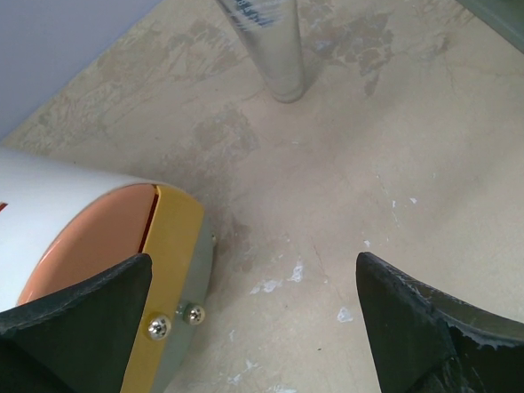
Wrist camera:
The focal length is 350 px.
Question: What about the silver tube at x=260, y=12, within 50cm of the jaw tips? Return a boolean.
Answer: True

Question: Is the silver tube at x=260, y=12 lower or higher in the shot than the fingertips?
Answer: Higher

